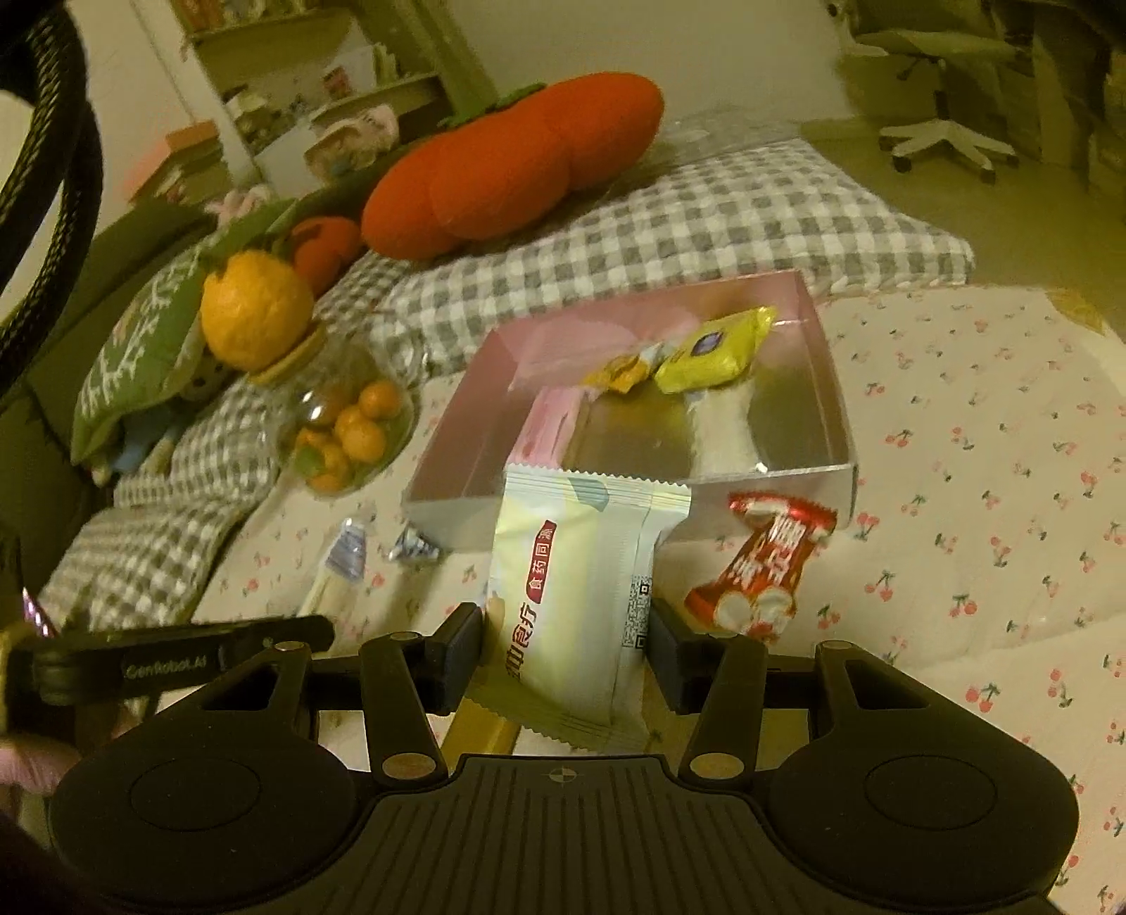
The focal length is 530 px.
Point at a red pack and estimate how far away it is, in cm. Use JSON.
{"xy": [748, 598], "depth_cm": 21.4}
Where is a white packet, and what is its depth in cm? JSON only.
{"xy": [576, 541], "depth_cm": 14.7}
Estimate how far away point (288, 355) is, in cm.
36.5
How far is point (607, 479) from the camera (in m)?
0.154
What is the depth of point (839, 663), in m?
0.078
